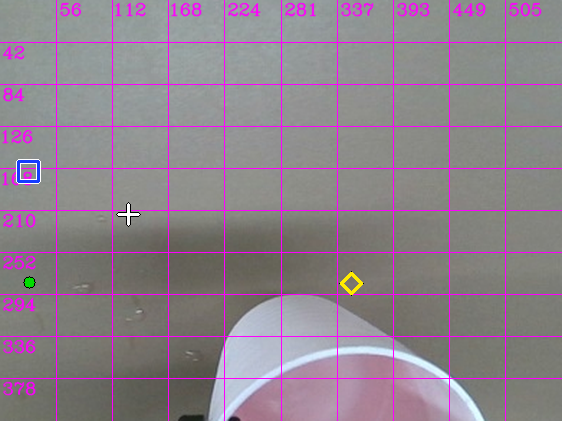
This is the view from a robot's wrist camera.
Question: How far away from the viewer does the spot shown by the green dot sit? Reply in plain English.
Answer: The camera's distance to the spot shown by the green dot comes out to 25 centimeters.

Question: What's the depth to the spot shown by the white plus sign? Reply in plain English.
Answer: The depth of the spot shown by the white plus sign is 25 centimeters.

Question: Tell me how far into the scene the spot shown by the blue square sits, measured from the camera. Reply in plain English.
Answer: The camera sees the spot shown by the blue square at a depth of 25 centimeters.

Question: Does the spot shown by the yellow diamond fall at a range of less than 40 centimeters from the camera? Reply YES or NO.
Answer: YES

